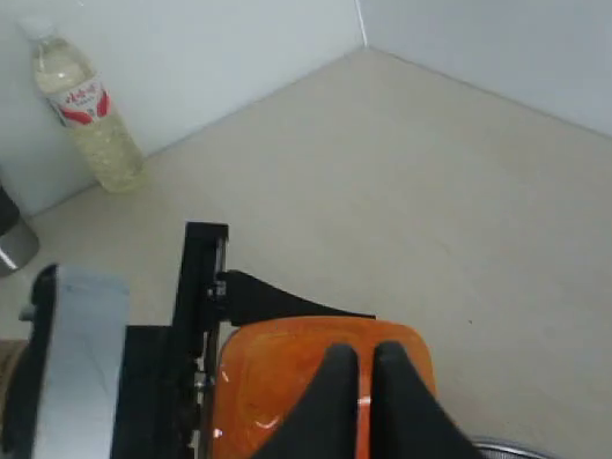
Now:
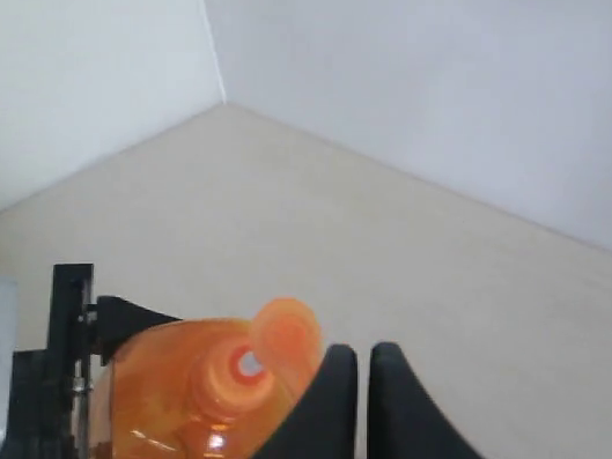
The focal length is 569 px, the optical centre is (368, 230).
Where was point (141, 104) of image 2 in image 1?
[283, 48]
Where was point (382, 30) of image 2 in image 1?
out of view
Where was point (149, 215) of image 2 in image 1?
[287, 164]
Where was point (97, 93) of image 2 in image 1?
[241, 37]
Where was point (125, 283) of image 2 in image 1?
[261, 233]
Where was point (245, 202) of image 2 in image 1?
[382, 154]
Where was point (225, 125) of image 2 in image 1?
[365, 70]
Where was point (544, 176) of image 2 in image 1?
out of view
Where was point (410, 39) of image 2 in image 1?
out of view
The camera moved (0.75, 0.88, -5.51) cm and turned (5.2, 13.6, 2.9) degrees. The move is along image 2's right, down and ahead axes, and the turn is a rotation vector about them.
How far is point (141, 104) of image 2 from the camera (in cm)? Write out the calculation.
Same point in image 1: (283, 48)
Lens distortion: small
With the camera's turn undone = (283, 48) rotated by (-5.2, -13.6, -2.9) degrees = (133, 102)
Disparity in x = 133 - 141 = -8 px, too small to triangulate
Estimated depth ≈ 84.2 cm
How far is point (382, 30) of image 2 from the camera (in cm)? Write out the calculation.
Same point in image 1: out of view, so can't triangulate
Estimated depth ≈ 60.1 cm
